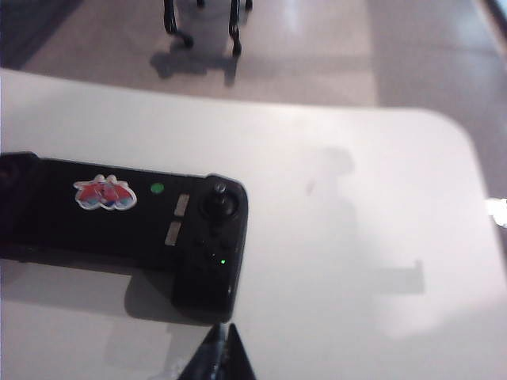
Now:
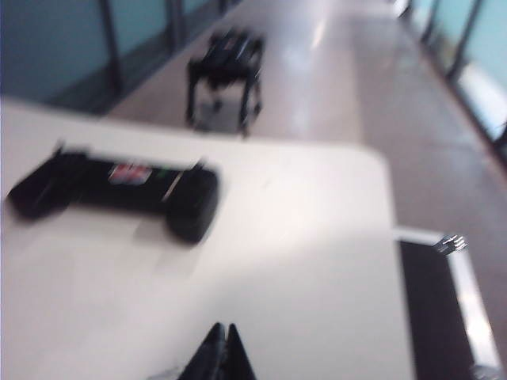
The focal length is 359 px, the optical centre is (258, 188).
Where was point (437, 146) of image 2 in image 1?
[456, 50]
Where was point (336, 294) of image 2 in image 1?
out of view
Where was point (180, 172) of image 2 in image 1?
[184, 186]
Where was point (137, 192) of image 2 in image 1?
[122, 234]
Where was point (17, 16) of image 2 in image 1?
out of view
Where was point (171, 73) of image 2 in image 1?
out of view
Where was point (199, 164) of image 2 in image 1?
[213, 174]
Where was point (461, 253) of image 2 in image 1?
out of view
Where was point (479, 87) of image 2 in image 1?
out of view
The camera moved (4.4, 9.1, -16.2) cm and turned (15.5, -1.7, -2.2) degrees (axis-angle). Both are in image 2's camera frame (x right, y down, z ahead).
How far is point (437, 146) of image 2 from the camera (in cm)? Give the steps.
In image 1: (456, 50)
Lens distortion: small
With the camera's turn undone = (456, 50) rotated by (-15.5, 1.7, 2.2) degrees = (461, 159)
Shift in x = 461 − 437 = 24 px
Pixels from centre = 461 − 258 = 203 px
Depth = (focal length × move right − pixels from centre × move ahead) / shift = (359 × 4.4 − 203 × (-16.2)) / 24 = (1579.6 − (-3288.6)) / 24 = 4868.2 / 24 = 202.8 cm
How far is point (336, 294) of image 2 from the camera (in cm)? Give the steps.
In image 1: out of view, so can't triangulate
Depth by eye ≈ 34.0 cm
